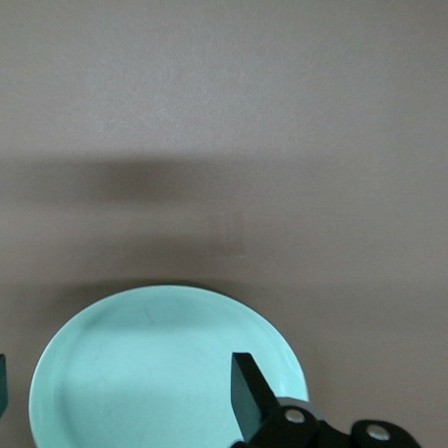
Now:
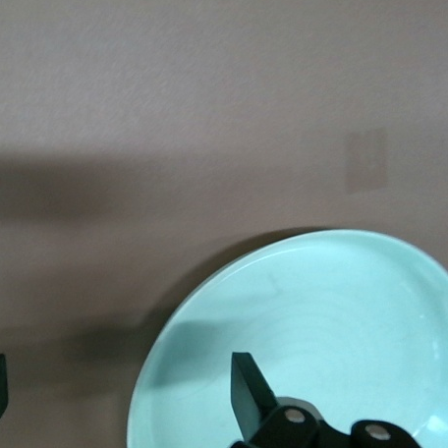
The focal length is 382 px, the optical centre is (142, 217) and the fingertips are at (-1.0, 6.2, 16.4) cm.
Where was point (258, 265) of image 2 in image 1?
[138, 300]
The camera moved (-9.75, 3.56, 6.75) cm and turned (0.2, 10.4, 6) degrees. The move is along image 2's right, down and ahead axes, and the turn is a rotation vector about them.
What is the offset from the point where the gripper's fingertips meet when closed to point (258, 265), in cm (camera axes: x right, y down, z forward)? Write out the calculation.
Same point in image 1: (138, 300)
Lens distortion: small
Without the rotation = (138, 300) rotated by (-0.2, -10.4, -6) degrees = (77, 306)
Shift in x = 77 - 258 = -181 px
Pixels from centre = 77 - 142 = -65 px
Depth = (focal length * move right - pixels from centre * move ahead) / shift = (382 * (-9.75) - (-65) * 6.75) / (-181) = (-3724.5 - (-438.75)) / (-181) = -3285.75 / (-181) = 18.2 cm
Right of the camera = (x - centre x) * depth / focal length = (258 - 142) * 18.2 / 382 = 5.5 cm
Down from the camera = (y - centre y) * depth / focal length = (265 - 217) * 18.2 / 382 = 2.3 cm
From the fingertips = (right, down, depth) - fingertips = (5.5, 2.3, 18.2) - (-1.0, 6.2, 16.4) = (6.5, -3.9, 1.8) cm
Would the fingertips close on that exact spot? no
